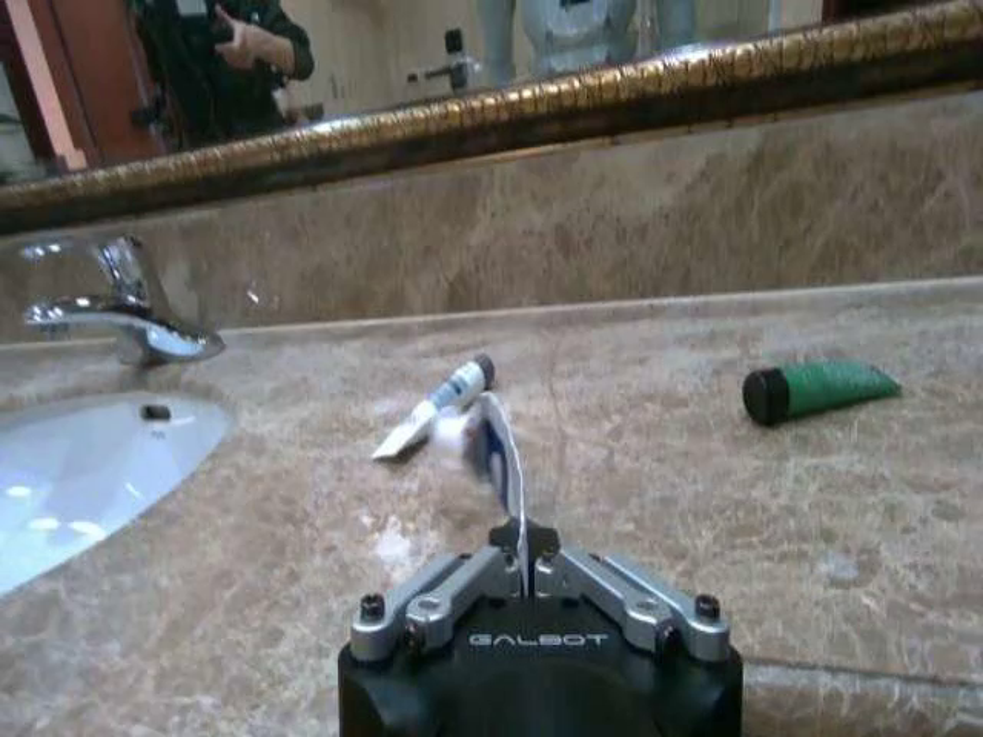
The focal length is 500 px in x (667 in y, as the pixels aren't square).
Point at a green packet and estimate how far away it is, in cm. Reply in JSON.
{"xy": [814, 390], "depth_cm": 31.6}
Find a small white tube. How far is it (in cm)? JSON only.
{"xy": [436, 406], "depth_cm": 37.5}
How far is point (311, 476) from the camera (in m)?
0.352
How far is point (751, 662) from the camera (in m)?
0.201
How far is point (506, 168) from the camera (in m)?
0.532
